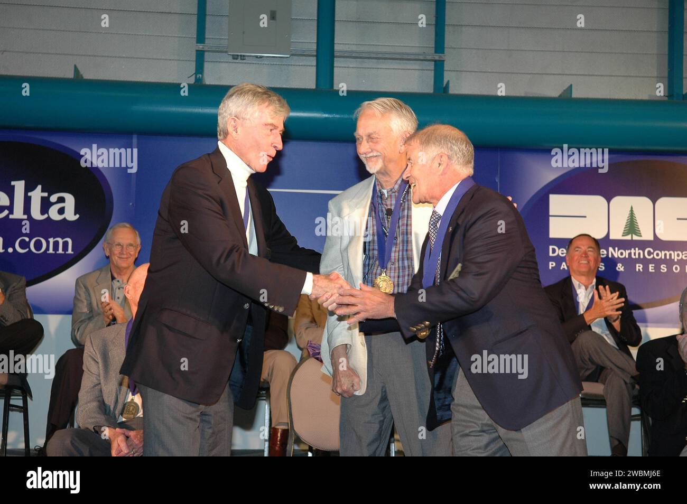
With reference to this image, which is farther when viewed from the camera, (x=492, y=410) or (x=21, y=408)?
(x=21, y=408)

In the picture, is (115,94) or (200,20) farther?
(200,20)

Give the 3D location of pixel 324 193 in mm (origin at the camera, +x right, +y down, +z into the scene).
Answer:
(-178, -540, 6988)

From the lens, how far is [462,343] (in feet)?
9.54

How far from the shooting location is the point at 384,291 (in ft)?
11.5

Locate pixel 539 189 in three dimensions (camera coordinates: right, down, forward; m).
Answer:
(1.82, -0.58, 7.01)

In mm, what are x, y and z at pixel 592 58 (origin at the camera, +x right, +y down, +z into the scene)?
(2613, -2025, 7926)

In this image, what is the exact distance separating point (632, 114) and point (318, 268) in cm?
378

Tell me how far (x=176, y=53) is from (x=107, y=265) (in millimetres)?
2438

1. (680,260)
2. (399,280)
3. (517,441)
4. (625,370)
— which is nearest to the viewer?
(517,441)

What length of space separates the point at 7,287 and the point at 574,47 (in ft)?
19.6

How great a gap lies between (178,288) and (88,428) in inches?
56.4

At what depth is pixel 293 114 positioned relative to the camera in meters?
6.37

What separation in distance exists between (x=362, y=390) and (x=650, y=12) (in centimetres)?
631

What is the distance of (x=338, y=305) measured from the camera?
131 inches

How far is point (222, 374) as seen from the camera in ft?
9.89

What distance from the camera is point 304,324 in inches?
246

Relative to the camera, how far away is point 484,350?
2.83 metres

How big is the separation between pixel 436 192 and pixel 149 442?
1.52 metres

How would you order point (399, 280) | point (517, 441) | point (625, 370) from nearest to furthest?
point (517, 441), point (399, 280), point (625, 370)

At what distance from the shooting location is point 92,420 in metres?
3.96

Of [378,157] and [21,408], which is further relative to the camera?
[21,408]

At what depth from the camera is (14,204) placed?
21.9 feet
